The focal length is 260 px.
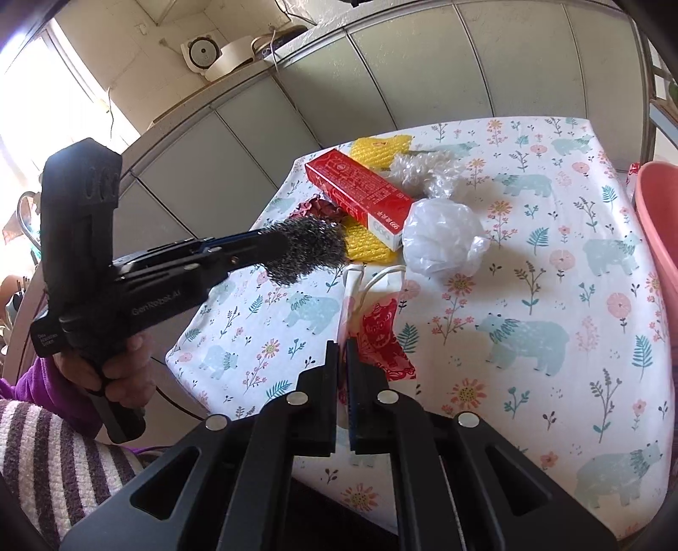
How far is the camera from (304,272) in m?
0.19

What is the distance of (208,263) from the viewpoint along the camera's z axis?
0.12 m

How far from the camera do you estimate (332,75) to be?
2.539ft

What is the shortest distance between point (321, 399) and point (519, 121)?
0.39m

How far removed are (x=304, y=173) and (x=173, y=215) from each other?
0.43m

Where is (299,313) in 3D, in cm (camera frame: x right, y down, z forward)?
(-3.8, 3.1, 24.4)

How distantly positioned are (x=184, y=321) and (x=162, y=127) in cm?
57.4

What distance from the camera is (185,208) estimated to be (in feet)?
2.09

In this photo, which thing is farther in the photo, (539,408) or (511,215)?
(511,215)

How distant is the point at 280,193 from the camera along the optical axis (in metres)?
0.43

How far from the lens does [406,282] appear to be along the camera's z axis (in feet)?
0.68

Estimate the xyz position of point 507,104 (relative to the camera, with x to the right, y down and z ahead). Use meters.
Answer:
(0.588, -0.616, 0.615)

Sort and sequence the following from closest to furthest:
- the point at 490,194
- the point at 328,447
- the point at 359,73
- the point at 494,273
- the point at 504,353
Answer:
the point at 328,447 < the point at 504,353 < the point at 494,273 < the point at 490,194 < the point at 359,73

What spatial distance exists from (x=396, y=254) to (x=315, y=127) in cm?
104.4

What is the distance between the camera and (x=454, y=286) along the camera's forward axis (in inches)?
7.25

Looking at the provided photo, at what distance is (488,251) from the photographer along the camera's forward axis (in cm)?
18.5

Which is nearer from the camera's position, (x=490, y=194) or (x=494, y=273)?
(x=494, y=273)

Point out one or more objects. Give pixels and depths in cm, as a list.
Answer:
- flattened paper cup (373, 318): 13.2 cm
